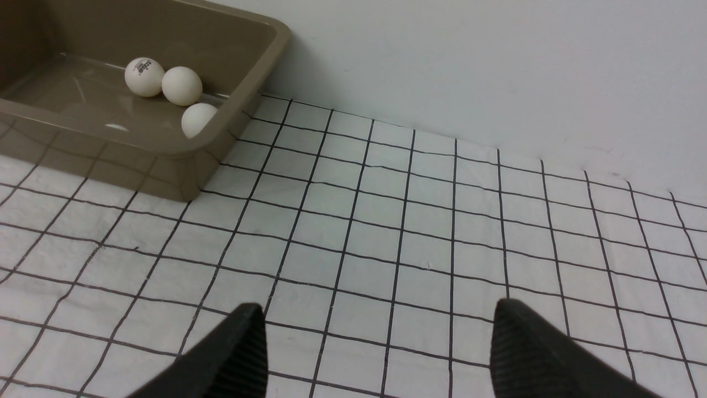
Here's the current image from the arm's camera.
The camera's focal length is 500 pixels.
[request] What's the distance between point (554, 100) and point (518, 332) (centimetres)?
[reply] about 45.9 cm
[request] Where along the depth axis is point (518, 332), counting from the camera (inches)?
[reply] about 4.0 in
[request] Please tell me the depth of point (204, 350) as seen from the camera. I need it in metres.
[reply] about 0.091 m
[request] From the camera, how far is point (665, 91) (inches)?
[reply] about 18.8 in
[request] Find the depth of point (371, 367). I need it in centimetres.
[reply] about 36.2 cm
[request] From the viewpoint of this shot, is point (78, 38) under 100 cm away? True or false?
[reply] true
